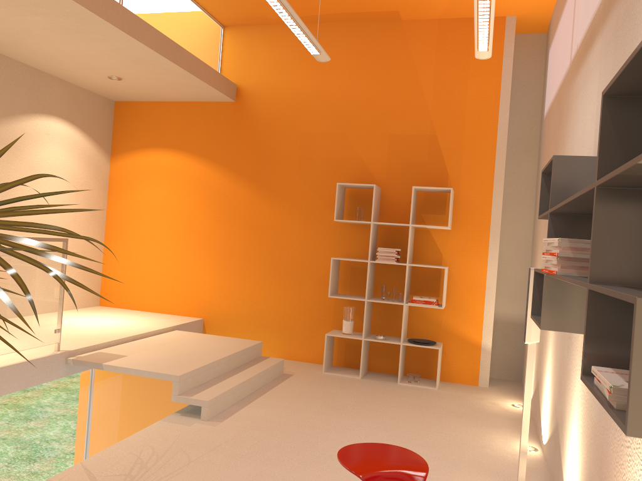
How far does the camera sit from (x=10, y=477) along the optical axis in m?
4.02

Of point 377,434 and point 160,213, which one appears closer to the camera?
point 377,434

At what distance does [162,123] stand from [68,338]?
9.88ft

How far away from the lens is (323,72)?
629 cm

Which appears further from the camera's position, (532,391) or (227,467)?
(532,391)

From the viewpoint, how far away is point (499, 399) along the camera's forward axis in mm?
5285

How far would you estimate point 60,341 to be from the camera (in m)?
4.43

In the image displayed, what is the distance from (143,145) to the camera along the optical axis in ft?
22.6

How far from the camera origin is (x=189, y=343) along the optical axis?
535 cm

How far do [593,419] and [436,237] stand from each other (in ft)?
11.6

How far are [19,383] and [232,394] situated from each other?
155 cm

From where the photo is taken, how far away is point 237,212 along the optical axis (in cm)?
654

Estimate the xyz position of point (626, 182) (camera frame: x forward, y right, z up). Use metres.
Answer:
(1.39, 0.77, 0.15)

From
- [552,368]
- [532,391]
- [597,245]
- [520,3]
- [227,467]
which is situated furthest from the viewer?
[520,3]

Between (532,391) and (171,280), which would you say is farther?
(171,280)

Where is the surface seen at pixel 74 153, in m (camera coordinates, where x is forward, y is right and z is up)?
(6.41, -2.84, 1.01)

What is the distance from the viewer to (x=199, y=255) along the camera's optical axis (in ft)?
21.9

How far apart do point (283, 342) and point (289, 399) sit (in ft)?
5.19

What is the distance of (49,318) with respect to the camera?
4.27 meters

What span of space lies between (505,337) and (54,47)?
5408mm

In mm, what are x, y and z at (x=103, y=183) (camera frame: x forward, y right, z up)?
(6930, -2716, 707)

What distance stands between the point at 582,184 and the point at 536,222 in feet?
11.0

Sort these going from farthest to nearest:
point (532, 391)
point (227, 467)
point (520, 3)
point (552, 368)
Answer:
1. point (520, 3)
2. point (532, 391)
3. point (552, 368)
4. point (227, 467)
